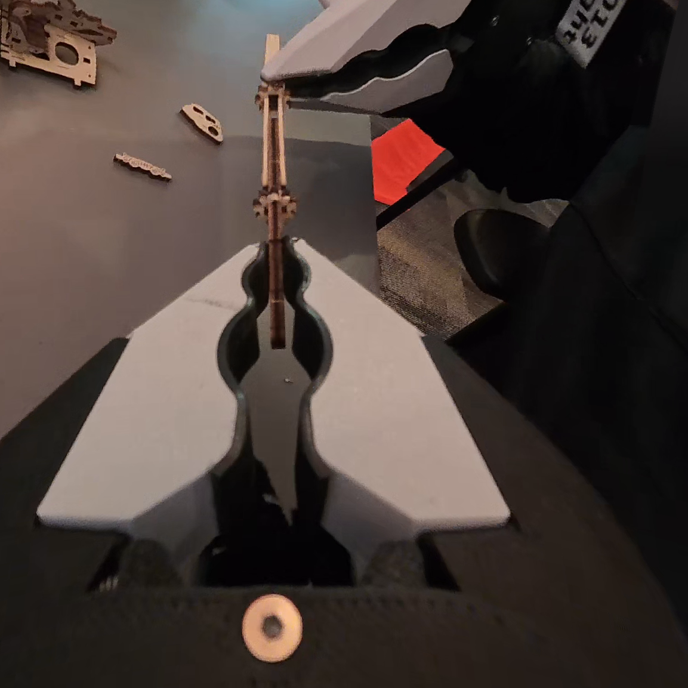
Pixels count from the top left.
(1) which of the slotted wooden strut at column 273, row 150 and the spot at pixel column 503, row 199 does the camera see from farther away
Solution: spot at pixel column 503, row 199
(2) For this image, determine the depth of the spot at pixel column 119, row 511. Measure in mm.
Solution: 63
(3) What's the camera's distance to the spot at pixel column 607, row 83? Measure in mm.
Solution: 226
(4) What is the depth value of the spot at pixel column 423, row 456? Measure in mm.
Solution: 76
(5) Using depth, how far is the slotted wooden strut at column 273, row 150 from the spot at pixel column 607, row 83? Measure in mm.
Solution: 165
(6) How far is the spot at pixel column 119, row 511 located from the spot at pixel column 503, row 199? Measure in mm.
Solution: 2997
